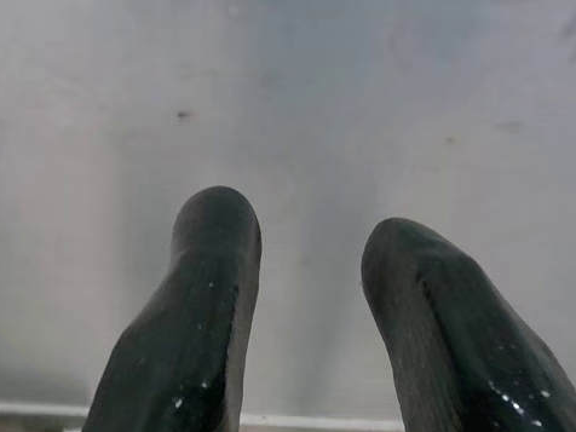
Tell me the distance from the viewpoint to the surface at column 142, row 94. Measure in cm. approx. 56.6 cm
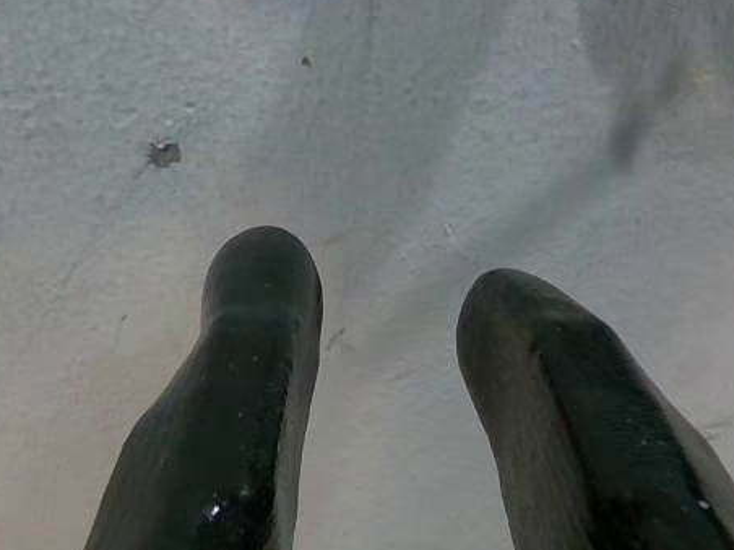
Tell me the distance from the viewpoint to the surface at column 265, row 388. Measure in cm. approx. 6.5 cm
